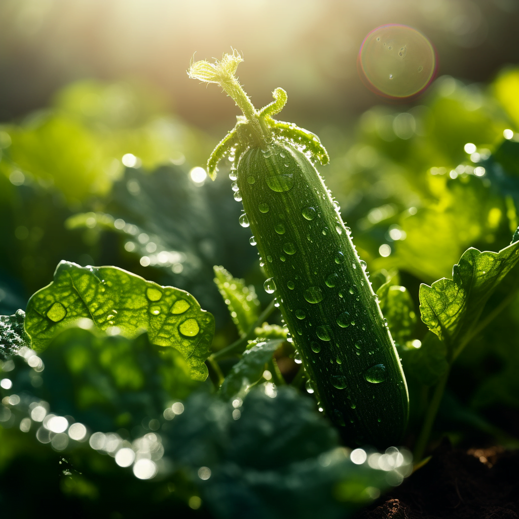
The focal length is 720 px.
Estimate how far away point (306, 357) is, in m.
0.29
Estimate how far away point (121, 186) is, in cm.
41.5
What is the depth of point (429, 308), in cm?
28.5
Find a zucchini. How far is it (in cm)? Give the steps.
Location: (312, 266)
Endpoints: (225, 55), (387, 444)
Apparent size = √((387 − 225)² + (444 − 55)²) = 421 px
Real size ≈ 16.6 cm
Distance = focal length × real size ÷ apparent size = 720 × 16.6 ÷ 421 = 28.4 cm
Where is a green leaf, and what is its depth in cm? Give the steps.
Location: (122, 310)
Endpoints: (35, 294), (214, 329)
Apparent size = √((214 − 35)² + (329 − 294)²) = 182 px
Real size ≈ 7.1 cm
Distance = focal length × real size ÷ apparent size = 720 × 7.1 ÷ 182 = 28.1 cm
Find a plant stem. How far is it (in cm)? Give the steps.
Location: (430, 417)
Endpoints: (415, 462), (449, 366)
Apparent size = √((449 − 415)² + (462 − 366)²) = 102 px
Real size ≈ 4.5 cm
Distance = focal length × real size ÷ apparent size = 720 × 4.5 ÷ 102 = 31.8 cm
